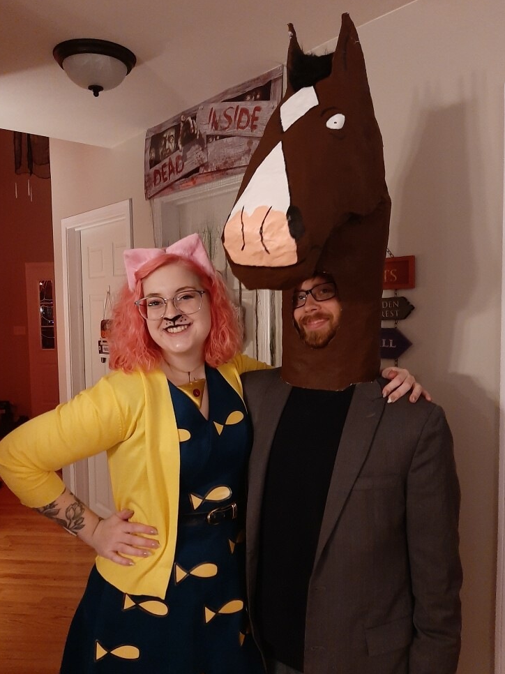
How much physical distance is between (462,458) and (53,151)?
3.25 metres

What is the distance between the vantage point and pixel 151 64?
1.98m

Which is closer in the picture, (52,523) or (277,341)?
(277,341)

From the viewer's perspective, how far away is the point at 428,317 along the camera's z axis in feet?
5.17

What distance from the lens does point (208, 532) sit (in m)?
1.18

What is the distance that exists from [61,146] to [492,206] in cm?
295

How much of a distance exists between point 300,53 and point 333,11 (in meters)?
0.80

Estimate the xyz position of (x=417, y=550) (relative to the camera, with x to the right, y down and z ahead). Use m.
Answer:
(0.33, 0.43, 1.02)

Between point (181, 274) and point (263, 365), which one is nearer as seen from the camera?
point (181, 274)

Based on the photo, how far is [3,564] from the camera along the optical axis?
2874 mm

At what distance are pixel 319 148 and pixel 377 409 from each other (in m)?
0.53

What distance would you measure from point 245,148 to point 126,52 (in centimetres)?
59

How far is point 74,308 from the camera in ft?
11.4

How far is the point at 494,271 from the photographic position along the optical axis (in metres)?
1.43

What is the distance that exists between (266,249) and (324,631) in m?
0.77

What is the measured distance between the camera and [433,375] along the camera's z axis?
157 centimetres

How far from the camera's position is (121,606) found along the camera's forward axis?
1159 millimetres

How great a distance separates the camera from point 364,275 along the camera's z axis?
106 cm

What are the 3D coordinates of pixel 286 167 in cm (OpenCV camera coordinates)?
(6, -29, 86)

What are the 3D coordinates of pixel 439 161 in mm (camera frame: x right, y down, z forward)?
(567, -533, 1525)

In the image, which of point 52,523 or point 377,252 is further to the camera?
point 52,523

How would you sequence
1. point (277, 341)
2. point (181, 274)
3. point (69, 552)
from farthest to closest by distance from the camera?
1. point (69, 552)
2. point (277, 341)
3. point (181, 274)

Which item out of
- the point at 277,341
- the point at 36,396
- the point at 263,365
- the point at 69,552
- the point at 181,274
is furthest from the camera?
the point at 36,396
